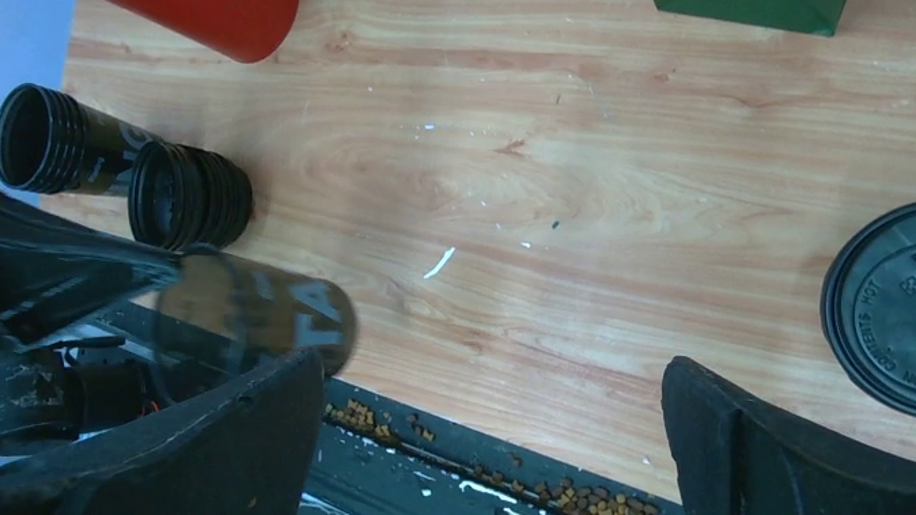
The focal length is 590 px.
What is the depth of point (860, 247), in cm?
23.8
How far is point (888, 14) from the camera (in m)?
0.32
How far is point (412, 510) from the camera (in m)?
0.44
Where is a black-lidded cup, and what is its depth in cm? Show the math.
Pixel: (65, 148)
Endpoints: (47, 193), (87, 106)
Size in pixels = √((87 - 47)² + (193 - 106)²) = 96 px
Physical size ≈ 8.1 cm
Depth = focal length · physical size / size in pixels = 590 · 8.1 / 96 = 49.8 cm
